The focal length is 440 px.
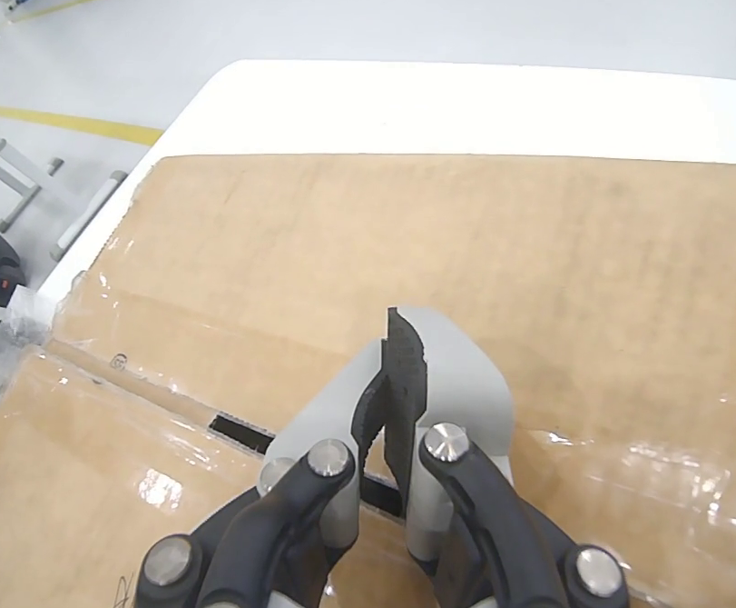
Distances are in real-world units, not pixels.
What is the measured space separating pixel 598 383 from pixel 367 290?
0.078 metres

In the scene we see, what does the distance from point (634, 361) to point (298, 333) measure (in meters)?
0.106

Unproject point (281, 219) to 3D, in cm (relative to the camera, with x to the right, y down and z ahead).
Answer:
(-3.7, -3.4, 18.7)

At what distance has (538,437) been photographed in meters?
0.106

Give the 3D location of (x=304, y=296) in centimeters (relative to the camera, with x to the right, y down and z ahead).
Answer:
(-2.5, -0.2, 16.2)

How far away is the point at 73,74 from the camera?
121.62 inches

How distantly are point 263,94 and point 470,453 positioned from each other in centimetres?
61.4

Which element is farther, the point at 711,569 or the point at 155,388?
the point at 155,388

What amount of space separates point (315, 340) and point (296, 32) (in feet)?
7.459

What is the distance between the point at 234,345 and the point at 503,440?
11.1cm

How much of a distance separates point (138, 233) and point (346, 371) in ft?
0.562

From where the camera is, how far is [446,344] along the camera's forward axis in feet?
0.330

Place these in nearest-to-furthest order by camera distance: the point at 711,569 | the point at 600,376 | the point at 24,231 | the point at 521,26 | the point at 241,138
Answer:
the point at 711,569
the point at 600,376
the point at 241,138
the point at 521,26
the point at 24,231

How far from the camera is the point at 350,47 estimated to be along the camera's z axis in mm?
1791

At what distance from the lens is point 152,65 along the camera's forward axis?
2.544 m

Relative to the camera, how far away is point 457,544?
2.99 inches

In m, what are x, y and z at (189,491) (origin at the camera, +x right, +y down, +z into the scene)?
(-0.058, 0.060, 0.136)

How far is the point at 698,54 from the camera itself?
3.628 ft

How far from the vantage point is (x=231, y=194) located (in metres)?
0.211

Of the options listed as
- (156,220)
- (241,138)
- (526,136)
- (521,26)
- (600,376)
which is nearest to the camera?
(600,376)

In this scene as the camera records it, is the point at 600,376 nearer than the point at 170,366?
Yes

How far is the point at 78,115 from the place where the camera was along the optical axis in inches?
103.87

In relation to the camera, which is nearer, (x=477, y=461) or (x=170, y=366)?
(x=477, y=461)
